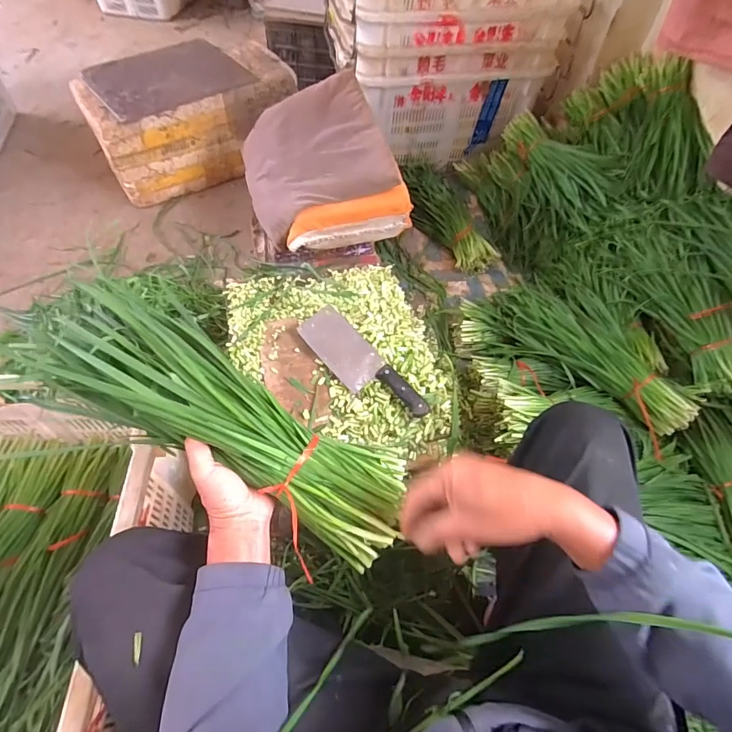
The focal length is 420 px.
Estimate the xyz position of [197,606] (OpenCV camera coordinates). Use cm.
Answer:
(-16.2, 23.1, 40.2)

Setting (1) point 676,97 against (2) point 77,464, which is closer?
(2) point 77,464

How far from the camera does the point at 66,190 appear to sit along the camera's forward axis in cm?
148.7

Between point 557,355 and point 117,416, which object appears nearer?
point 117,416

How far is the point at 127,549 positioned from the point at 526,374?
875 mm

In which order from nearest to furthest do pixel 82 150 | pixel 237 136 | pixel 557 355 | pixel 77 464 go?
pixel 77 464, pixel 557 355, pixel 237 136, pixel 82 150

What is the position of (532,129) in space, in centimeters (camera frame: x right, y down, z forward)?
(49.6, -70.4, 125.1)

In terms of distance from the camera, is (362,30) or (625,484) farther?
(362,30)

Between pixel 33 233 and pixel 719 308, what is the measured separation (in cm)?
194.5

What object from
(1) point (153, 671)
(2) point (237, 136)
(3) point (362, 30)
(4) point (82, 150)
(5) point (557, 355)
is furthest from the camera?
(4) point (82, 150)

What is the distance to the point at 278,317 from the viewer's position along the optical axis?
843 millimetres

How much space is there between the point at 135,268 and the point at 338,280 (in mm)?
779

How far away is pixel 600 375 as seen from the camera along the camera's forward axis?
94.0 centimetres

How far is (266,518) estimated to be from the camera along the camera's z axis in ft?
1.53

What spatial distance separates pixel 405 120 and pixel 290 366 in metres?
0.99

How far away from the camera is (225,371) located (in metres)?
0.47

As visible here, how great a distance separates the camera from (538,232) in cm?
126.2

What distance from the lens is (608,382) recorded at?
3.083 feet

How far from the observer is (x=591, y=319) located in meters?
1.02

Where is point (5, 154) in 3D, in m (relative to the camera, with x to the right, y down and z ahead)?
(-1.392, -0.816, 1.620)

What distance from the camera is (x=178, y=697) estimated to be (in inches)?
14.38

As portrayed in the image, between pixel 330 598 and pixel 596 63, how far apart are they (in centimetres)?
161.8

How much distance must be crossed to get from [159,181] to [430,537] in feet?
4.81
